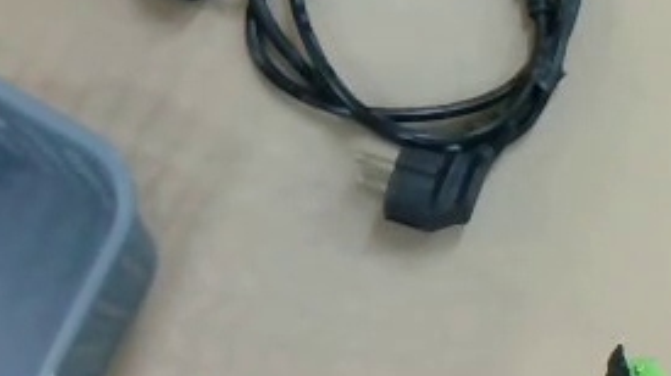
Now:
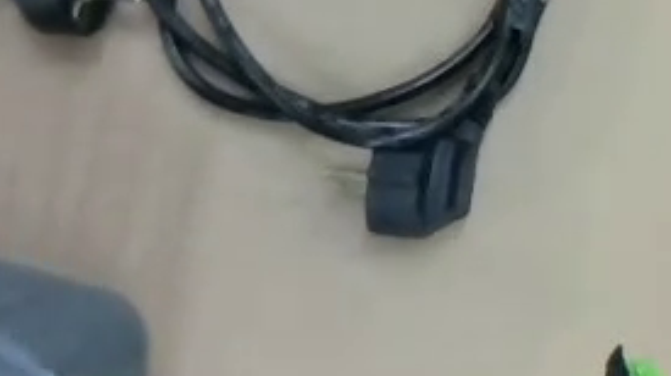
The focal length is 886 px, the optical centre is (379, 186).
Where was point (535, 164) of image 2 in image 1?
[528, 203]
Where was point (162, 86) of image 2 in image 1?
[233, 62]
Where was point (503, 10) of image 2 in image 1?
[530, 71]
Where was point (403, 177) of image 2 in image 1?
[426, 168]
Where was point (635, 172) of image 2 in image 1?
[610, 230]
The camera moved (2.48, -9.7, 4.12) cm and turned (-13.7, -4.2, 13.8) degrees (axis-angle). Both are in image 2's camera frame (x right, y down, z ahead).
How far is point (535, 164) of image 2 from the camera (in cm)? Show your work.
Same point in image 1: (528, 203)
Lens distortion: small
Without the rotation = (528, 203) rotated by (13.7, 4.2, -13.8) degrees = (574, -58)
Disparity in y = -58 − 164 = -222 px
Pixels from centre = -58 − 186 = -244 px
Depth = (focal length × move down − pixels from centre × move ahead) ÷ disparity = (886 × (-9.7) − (-244) × 4.12) ÷ (-222) = (-8594.2 − (-1005.28)) ÷ (-222) = -7588.92 ÷ (-222) = 34.2 cm
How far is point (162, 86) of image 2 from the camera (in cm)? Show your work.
Same point in image 1: (233, 62)
Lens distortion: small
Without the rotation = (233, 62) rotated by (13.7, 4.2, -13.8) degrees = (239, -128)
Disparity in y = -128 − 86 = -214 px
Pixels from centre = -128 − 186 = -314 px
Depth = (focal length × move down − pixels from centre × move ahead) ÷ disparity = (886 × (-9.7) − (-314) × 4.12) ÷ (-214) = (-8594.2 − (-1293.68)) ÷ (-214) = -7300.52 ÷ (-214) = 34.1 cm
